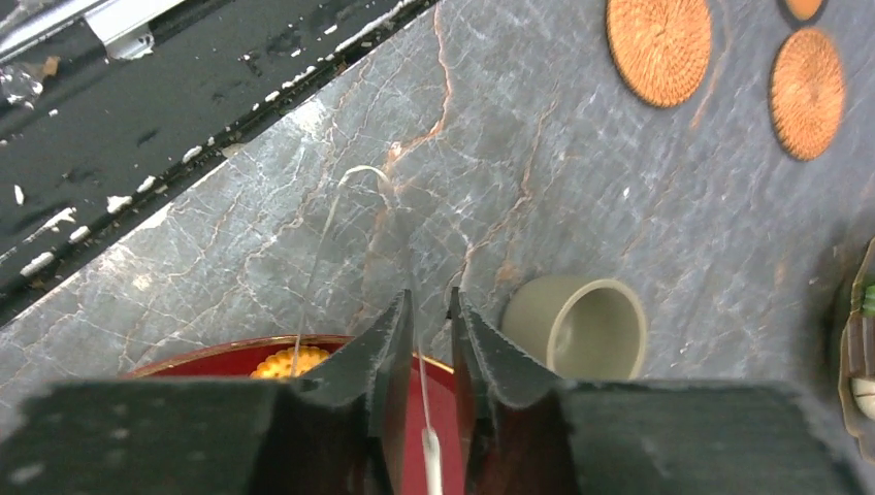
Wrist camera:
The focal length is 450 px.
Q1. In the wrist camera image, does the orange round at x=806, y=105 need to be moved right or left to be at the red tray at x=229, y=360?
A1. Left

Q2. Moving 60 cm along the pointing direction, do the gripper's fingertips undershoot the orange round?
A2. Nope

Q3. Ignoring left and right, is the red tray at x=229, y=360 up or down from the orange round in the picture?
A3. Down

